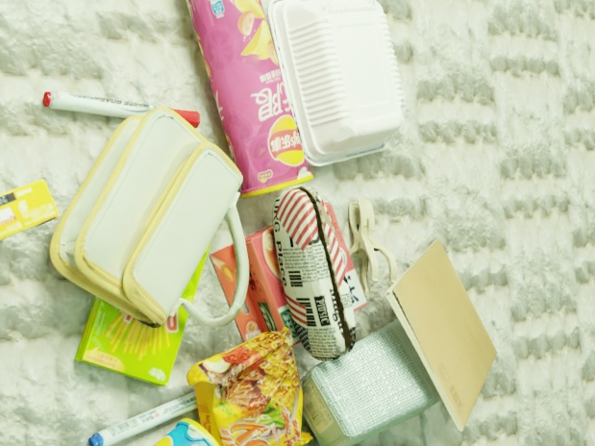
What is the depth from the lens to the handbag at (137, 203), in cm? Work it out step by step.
Opposite edges: (154, 107), (154, 326)
Real size parallel to the image plane ≈ 19.0 cm
Size in pixels = 326 − 107 = 219 px
Focal length ≈ 880 px
Depth = focal length × real size ÷ size in pixels = 880 × 19.0 ÷ 219 = 76.3 cm
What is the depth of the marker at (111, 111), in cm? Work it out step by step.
Opposite edges: (42, 99), (199, 120)
Real size parallel to the image plane ≈ 14.2 cm
Size in pixels = √((199 − 42)² + (120 − 99)²) = 158 px
Depth = focal length × real size ÷ size in pixels = 880 × 14.2 ÷ 158 = 79.1 cm
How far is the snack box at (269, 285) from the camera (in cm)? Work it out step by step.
Opposite edges: (226, 299), (348, 248)
Real size parallel to the image plane ≈ 13.0 cm
Size in pixels = √((348 − 226)² + (299 − 248)²) = 132 px
Depth = focal length × real size ÷ size in pixels = 880 × 13.0 ÷ 132 = 86.7 cm
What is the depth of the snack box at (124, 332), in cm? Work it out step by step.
Opposite edges: (202, 258), (162, 386)
Real size parallel to the image plane ≈ 12.0 cm
Size in pixels = √((202 − 162)² + (386 − 258)²) = 134 px
Depth = focal length × real size ÷ size in pixels = 880 × 12.0 ÷ 134 = 78.8 cm
